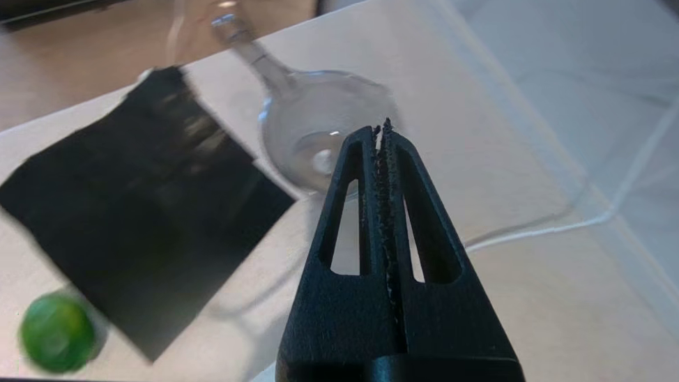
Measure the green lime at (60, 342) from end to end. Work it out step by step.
Real size ≈ 7.8 cm
Edges: (39, 297), (73, 369)
Apparent size = sqrt((73 - 39)^2 + (369 - 297)^2) = 80 px
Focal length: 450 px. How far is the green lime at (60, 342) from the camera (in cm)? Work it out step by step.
Depth = focal length * real size / apparent size = 450 * 7.8 / 80 = 43.9 cm
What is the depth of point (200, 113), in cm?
58.1
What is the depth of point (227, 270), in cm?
53.4
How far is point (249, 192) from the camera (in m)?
0.568
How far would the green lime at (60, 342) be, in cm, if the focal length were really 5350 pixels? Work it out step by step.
Depth = focal length * real size / apparent size = 5350 * 7.8 / 80 = 521.6 cm
